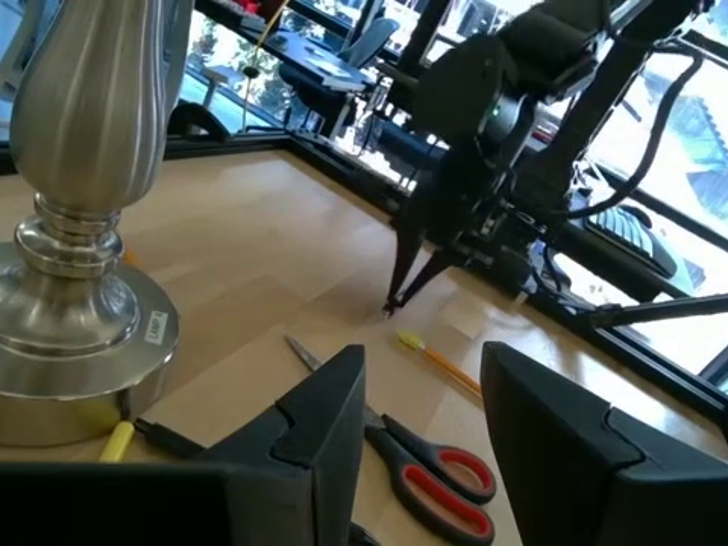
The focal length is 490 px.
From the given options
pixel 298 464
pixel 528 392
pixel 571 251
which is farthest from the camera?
pixel 571 251

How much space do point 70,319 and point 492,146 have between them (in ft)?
1.026

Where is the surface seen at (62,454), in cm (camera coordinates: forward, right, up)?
(23.6, -14.6, -8.8)

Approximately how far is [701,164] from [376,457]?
3715 millimetres

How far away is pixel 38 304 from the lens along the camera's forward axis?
0.237 m

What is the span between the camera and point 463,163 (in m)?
0.409

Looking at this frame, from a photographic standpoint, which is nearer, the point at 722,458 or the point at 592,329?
the point at 722,458

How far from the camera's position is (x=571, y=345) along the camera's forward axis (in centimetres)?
63.6

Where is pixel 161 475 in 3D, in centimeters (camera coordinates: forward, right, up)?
(3.5, -1.4, -1.4)

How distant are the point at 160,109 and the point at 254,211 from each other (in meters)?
0.335

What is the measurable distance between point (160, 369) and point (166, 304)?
0.164 ft

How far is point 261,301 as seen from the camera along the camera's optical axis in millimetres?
414

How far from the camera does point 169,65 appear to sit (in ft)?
0.694

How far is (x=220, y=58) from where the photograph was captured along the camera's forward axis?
2.050m

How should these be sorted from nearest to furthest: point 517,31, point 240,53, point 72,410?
1. point 72,410
2. point 517,31
3. point 240,53

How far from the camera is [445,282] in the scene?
2.040 feet

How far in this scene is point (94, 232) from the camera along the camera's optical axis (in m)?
0.229

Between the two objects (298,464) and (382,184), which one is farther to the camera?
(382,184)

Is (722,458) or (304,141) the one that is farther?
(304,141)

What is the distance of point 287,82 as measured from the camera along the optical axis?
8.106 ft

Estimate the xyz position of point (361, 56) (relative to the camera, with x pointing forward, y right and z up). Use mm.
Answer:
(3011, -13, 1322)

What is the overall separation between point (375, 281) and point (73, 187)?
36.0 cm

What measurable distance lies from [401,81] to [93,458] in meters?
0.984
